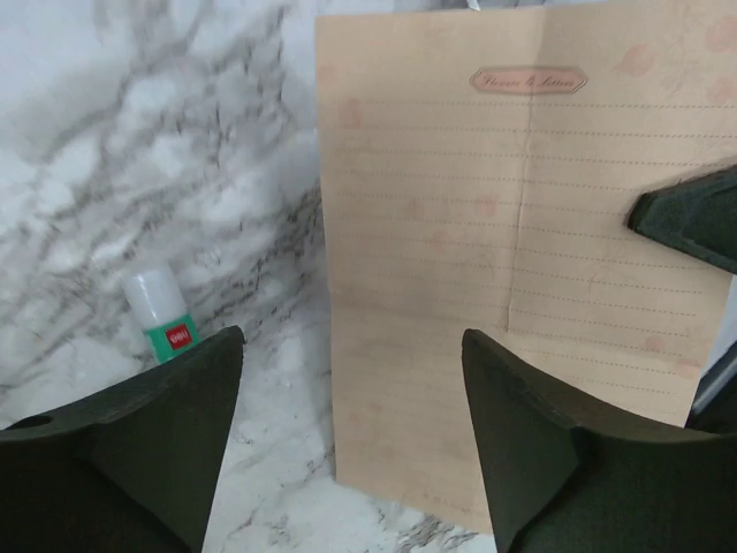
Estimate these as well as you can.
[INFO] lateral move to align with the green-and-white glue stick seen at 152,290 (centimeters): left: 8
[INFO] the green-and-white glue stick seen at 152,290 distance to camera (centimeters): 18
